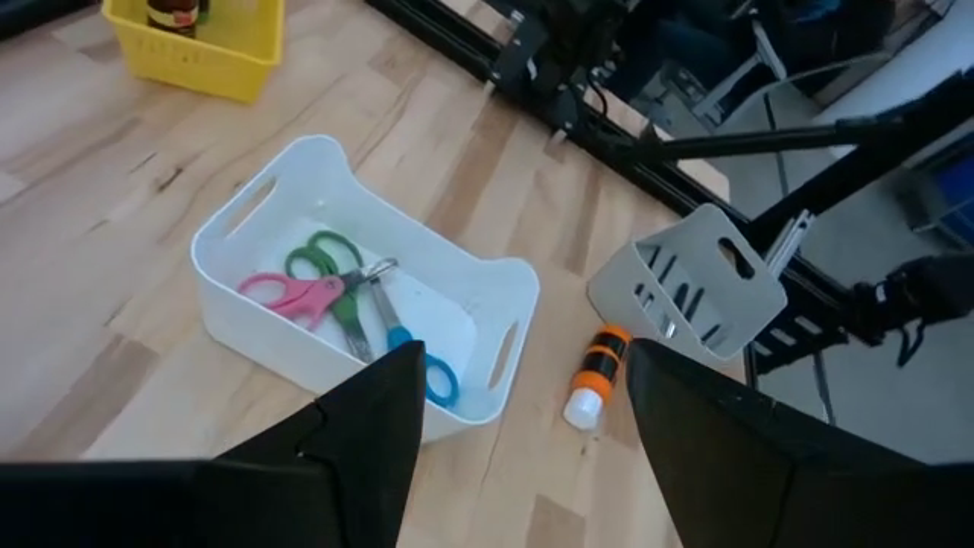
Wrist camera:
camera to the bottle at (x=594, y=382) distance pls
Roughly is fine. I'd estimate 16 inches.
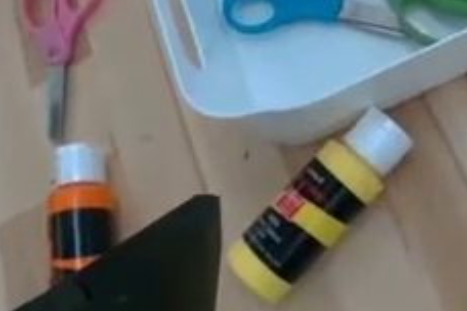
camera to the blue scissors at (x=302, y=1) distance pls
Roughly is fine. I'd estimate 14 inches.
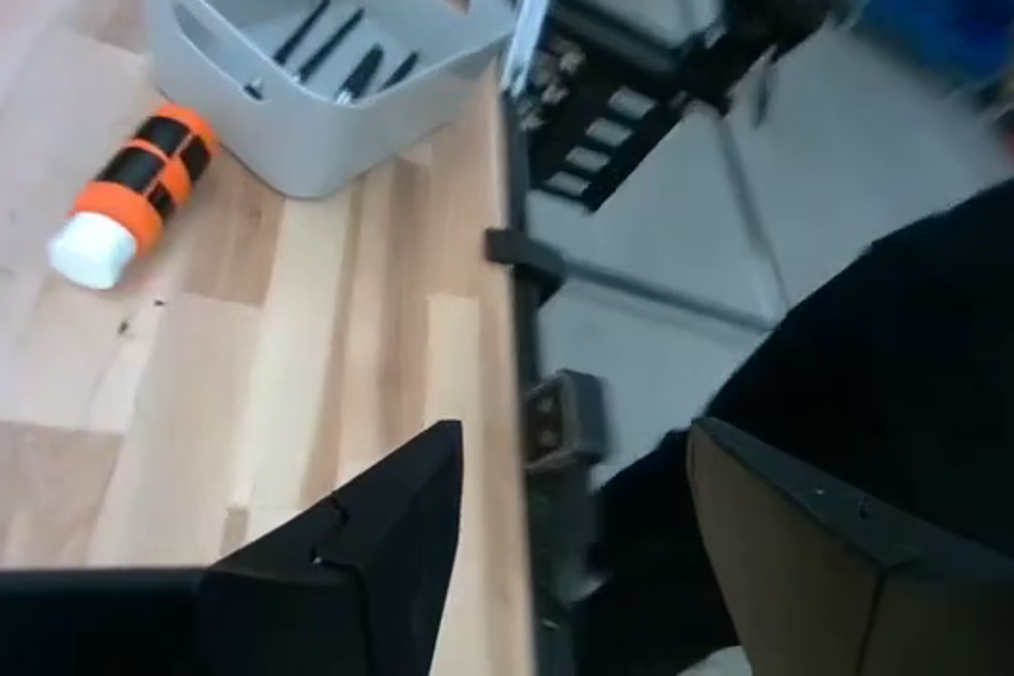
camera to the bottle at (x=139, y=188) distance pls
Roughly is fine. I'd estimate 11 inches.
